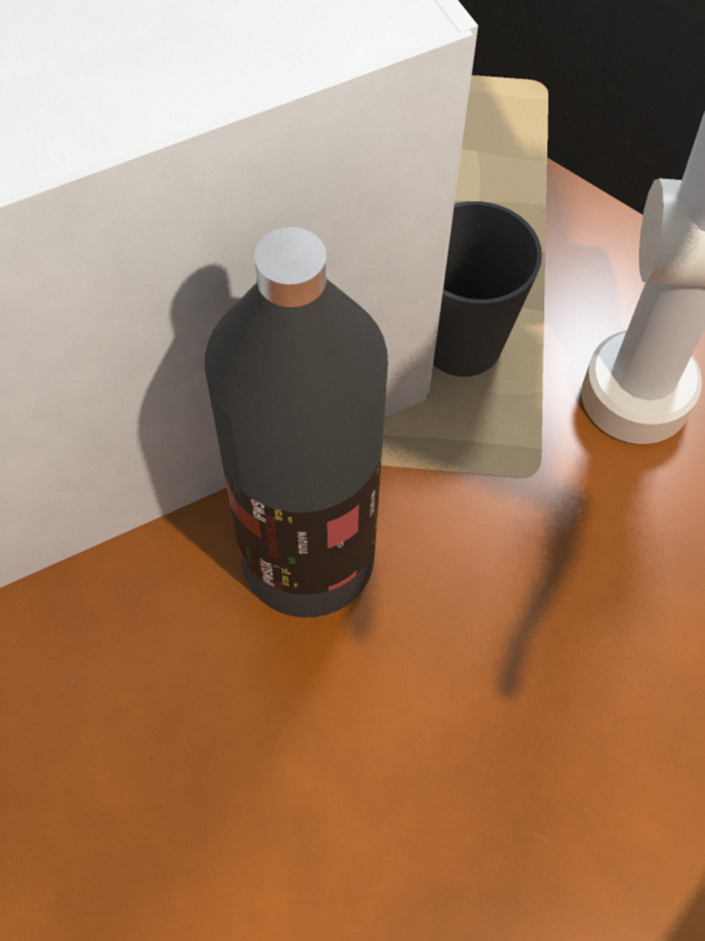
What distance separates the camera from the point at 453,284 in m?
0.82

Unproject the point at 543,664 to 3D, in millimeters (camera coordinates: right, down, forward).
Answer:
(120, 122, 721)

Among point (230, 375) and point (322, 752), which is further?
point (322, 752)

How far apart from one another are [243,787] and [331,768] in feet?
0.18

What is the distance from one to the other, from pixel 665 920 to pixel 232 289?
42.7cm

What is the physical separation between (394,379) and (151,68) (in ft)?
0.98

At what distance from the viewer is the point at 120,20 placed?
52.9 centimetres

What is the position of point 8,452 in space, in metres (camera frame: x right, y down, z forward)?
(-0.187, -0.010, 0.623)

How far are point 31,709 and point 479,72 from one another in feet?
2.67

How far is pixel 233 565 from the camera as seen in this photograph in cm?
75.0

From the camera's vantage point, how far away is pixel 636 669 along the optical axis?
721 millimetres

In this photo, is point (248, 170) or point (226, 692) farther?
point (226, 692)

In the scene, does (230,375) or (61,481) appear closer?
(230,375)

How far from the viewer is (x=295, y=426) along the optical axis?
1.722 ft

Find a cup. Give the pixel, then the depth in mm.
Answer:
(483, 272), 807 mm

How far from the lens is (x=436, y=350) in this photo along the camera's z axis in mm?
800

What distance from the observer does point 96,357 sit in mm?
591

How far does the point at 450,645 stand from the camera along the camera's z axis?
727 mm
